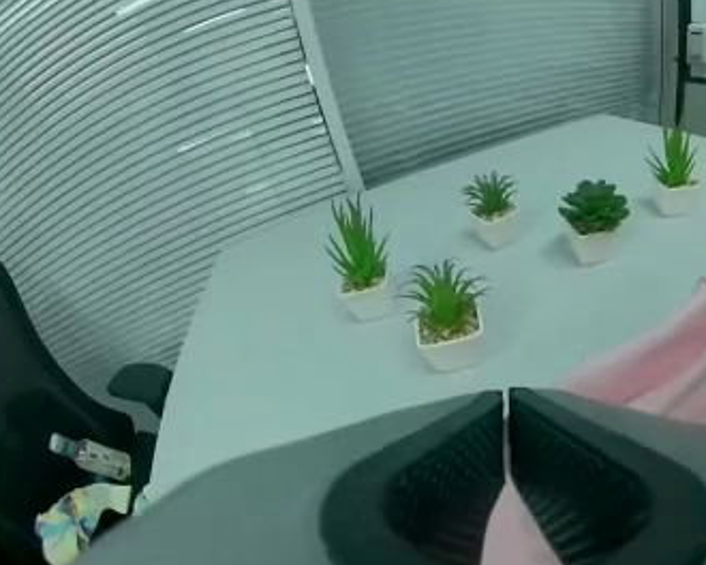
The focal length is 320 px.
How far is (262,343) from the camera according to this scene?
41.3 centimetres

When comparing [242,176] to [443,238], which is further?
[242,176]

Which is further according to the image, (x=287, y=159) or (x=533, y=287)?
(x=287, y=159)

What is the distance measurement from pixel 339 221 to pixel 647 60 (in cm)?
115.0

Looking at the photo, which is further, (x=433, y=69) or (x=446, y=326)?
(x=433, y=69)

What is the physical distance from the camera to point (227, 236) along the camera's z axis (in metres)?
0.780

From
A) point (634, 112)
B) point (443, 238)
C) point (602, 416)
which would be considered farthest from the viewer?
point (634, 112)

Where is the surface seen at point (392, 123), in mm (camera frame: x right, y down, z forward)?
(69, -354, 680)

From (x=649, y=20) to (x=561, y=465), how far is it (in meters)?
1.271

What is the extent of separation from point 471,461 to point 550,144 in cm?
69.8

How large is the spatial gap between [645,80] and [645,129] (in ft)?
1.506

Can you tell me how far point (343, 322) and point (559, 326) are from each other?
231mm

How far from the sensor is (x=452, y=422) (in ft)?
0.290

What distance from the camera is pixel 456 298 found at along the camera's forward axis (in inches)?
9.73

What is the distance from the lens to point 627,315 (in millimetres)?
212

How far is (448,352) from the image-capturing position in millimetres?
246

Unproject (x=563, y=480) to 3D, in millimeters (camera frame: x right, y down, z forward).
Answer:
(52, 59, 72)

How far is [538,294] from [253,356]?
0.324m

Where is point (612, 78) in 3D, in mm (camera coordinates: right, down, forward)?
(724, -623, 623)

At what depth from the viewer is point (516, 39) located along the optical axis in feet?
1.890

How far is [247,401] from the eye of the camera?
34.8 cm

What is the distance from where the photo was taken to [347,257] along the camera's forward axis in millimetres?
334

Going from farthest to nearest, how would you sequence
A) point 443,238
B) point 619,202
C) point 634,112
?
point 634,112 > point 443,238 > point 619,202
